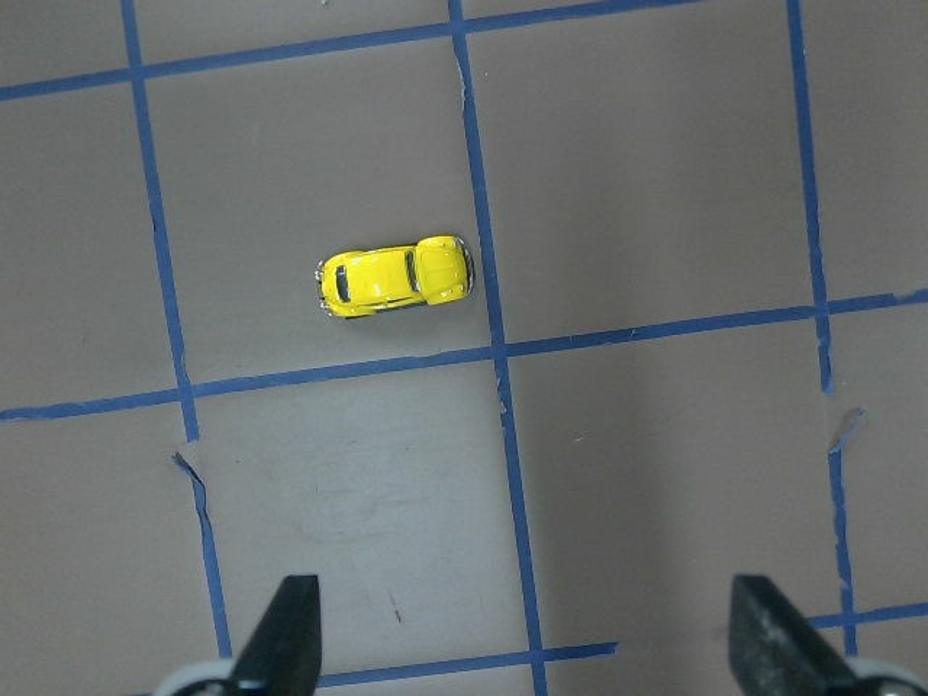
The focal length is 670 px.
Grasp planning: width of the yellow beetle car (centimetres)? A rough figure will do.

4 centimetres

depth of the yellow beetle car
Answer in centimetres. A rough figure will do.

46 centimetres

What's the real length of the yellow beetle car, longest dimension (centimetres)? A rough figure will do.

11 centimetres

